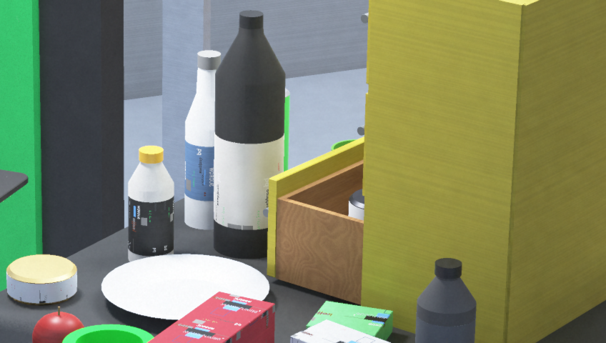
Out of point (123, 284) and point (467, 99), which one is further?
point (123, 284)

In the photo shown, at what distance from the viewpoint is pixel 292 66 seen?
268.63 inches

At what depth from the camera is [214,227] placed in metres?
3.11

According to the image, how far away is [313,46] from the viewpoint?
683.3 cm

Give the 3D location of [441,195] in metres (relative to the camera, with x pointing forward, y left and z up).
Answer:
(2.803, -0.160, -0.028)

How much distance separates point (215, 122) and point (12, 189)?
1.120ft

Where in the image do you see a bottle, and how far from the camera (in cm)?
(246, 139), 303.2 cm

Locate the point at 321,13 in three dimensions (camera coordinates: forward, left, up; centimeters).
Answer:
(681.0, -5.1, 44.0)

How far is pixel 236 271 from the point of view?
301.0 centimetres

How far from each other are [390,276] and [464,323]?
21.6 centimetres

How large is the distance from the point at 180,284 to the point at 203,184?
20.5 centimetres

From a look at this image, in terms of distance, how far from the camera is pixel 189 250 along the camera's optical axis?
3.11 m

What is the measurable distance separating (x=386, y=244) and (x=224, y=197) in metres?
0.28

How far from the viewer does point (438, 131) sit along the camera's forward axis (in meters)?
2.78

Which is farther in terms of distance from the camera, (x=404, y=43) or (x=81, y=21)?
(x=81, y=21)

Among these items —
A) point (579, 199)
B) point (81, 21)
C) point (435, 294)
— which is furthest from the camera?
point (81, 21)

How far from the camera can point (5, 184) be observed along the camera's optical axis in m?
2.83

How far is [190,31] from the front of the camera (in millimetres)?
5706
